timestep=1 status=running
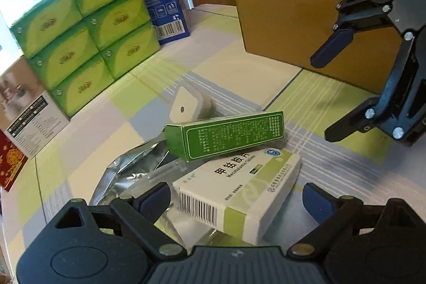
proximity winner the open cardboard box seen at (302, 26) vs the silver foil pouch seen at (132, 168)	The silver foil pouch.
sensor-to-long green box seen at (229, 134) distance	20.5 centimetres.
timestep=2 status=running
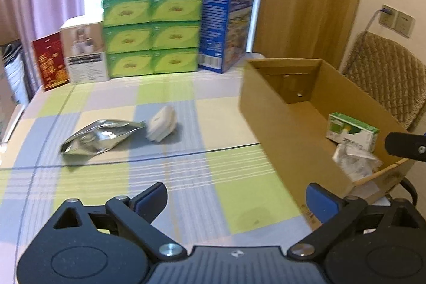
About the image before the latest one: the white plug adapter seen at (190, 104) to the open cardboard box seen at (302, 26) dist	19.4 centimetres.
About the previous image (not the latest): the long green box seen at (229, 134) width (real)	3.3 centimetres.
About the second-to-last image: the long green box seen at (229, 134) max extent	12.4 centimetres.
